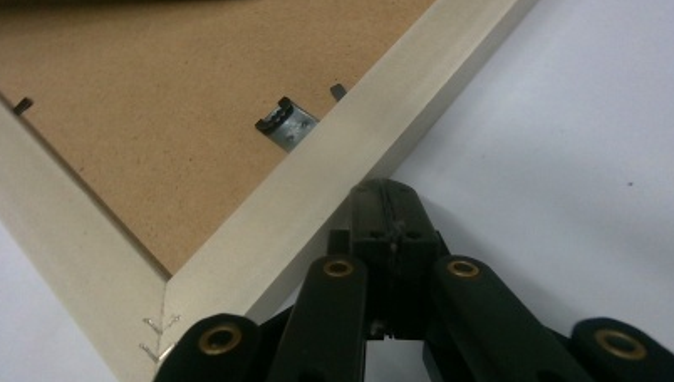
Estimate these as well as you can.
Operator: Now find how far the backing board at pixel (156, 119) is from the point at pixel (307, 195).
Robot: 10.2 centimeters.
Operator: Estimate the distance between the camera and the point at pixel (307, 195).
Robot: 11.1 centimeters.
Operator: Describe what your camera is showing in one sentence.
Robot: My black gripper is next to the edge of a pale wooden frame, which lies on a white surface with its brown backing board and a metal hanger showing.
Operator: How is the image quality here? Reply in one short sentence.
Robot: The image is a little soft and grainy, with dim lighting.
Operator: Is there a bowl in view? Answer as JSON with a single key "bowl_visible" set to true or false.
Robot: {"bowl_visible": false}
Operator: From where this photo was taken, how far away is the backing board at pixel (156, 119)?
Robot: 17.1 centimeters.
